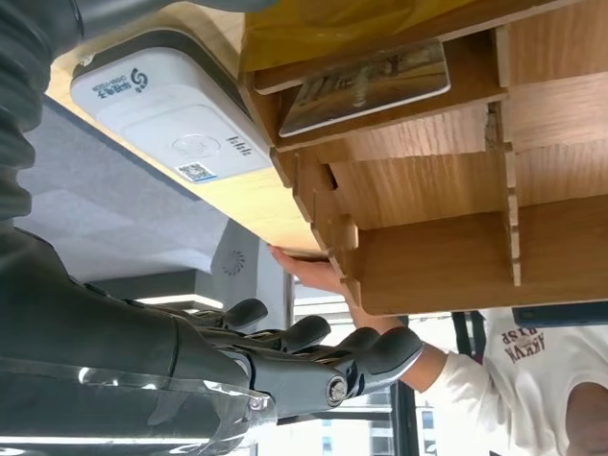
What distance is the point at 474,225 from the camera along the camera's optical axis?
0.864 ft

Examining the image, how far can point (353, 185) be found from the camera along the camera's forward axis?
263 mm

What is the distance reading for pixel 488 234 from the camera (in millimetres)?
258

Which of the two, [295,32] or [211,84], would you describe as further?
[211,84]

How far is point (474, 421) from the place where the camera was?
780 mm

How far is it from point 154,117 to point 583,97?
0.759 feet

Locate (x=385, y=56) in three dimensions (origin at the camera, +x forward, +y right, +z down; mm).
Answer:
(157, 31, -65)

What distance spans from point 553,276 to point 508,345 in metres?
0.671

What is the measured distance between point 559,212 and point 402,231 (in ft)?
0.310

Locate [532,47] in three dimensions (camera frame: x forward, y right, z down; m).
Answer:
(0.167, 0.094, -0.074)

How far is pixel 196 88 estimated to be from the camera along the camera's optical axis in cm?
23.5

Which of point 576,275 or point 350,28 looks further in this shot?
point 576,275

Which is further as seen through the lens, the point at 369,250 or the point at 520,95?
the point at 369,250

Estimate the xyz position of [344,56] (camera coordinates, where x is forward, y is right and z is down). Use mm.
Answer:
(163, 16, -68)

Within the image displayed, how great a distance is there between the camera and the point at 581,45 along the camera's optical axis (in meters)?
0.163

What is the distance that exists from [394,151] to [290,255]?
0.378 metres

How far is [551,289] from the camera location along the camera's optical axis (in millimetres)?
233

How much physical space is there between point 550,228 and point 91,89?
0.282 metres

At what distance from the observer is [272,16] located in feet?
0.597

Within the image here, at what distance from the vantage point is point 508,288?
0.242 m

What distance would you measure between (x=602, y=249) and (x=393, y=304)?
12.3cm
